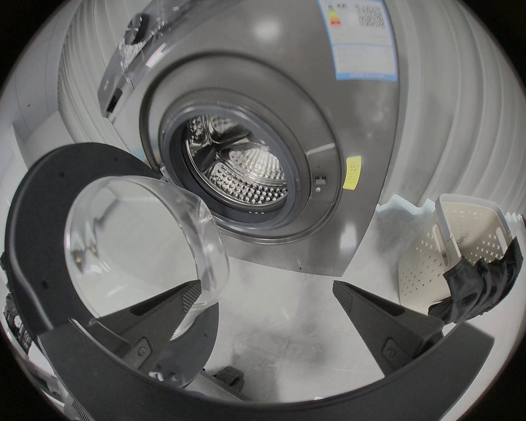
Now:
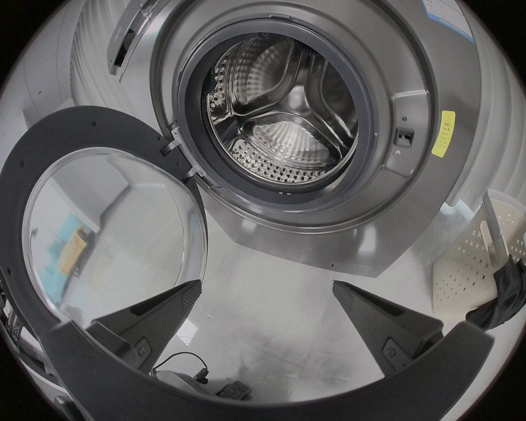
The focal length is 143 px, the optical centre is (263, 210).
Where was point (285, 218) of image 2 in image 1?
[253, 233]
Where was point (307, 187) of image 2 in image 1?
[268, 208]
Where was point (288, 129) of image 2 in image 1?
[259, 154]
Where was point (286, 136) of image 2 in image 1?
[258, 159]
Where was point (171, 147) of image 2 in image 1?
[161, 182]
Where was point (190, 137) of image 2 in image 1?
[175, 175]
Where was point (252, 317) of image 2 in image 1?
[236, 316]
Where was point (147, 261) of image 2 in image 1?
[140, 273]
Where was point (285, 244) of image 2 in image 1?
[258, 252]
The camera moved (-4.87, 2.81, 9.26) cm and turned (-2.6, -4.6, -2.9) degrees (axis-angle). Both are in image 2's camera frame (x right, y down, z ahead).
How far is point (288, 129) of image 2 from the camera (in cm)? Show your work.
Match in image 1: (259, 154)
Lens distortion: too large to triangulate
Depth ≈ 43.1 cm
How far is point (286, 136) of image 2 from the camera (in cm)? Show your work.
Match in image 1: (258, 159)
Lens distortion: too large to triangulate
Depth ≈ 44.7 cm
